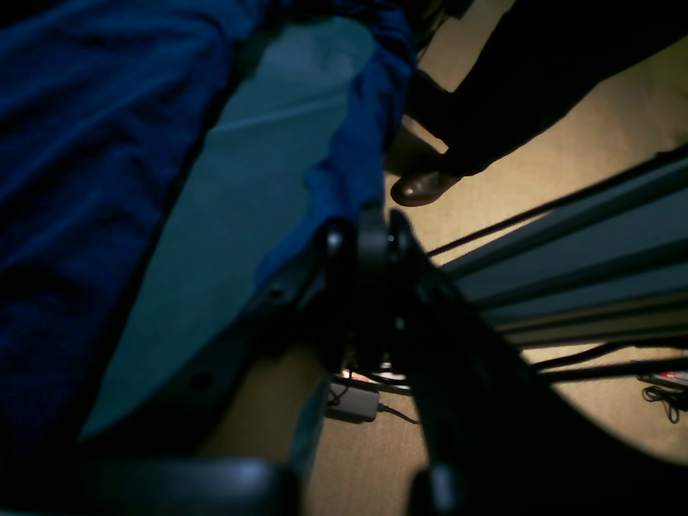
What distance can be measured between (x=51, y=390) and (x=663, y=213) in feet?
0.952

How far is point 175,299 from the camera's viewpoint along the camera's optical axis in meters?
0.235

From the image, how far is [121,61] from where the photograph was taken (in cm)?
26.0

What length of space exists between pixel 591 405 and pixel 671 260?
1248 millimetres

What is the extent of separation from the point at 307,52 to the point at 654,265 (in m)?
0.276

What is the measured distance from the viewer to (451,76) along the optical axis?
131.1 centimetres

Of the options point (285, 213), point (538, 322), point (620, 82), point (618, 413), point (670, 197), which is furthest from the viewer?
point (620, 82)

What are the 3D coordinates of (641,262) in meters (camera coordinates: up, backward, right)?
(-0.002, -0.149, 0.119)

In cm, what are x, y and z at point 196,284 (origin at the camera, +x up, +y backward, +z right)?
(-1.6, -24.0, -8.9)

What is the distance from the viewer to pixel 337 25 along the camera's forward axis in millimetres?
324

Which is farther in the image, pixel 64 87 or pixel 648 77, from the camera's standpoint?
pixel 648 77

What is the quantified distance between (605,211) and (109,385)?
26.6 centimetres

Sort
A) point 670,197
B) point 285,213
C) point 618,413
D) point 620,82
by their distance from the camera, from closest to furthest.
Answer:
point 670,197, point 285,213, point 618,413, point 620,82

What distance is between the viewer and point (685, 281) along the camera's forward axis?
0.428 feet

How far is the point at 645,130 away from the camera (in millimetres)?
1647

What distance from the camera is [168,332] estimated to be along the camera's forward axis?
0.751 feet

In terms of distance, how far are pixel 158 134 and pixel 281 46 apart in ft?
0.393

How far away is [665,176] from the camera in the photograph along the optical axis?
14.7 centimetres

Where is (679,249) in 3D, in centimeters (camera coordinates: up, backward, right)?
(0.3, -13.5, 12.3)

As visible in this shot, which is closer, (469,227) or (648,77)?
(469,227)

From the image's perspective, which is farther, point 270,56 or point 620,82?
point 620,82

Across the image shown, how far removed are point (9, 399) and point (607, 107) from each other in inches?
80.03

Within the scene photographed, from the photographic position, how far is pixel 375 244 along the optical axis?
3.87 inches
